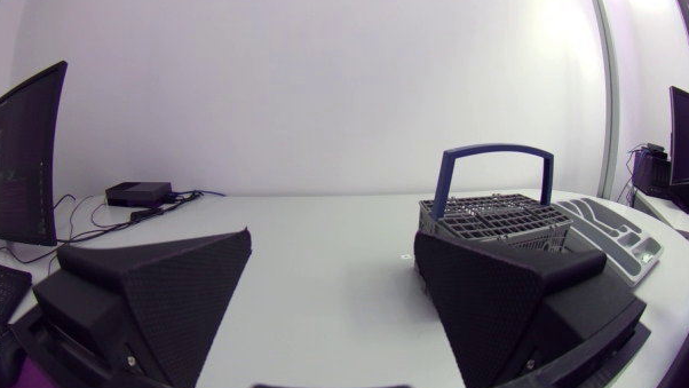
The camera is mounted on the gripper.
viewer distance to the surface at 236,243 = 9.0 cm
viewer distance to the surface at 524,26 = 67.4 cm
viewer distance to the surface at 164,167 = 76.3 cm
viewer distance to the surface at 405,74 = 72.7 cm
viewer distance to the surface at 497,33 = 68.7 cm
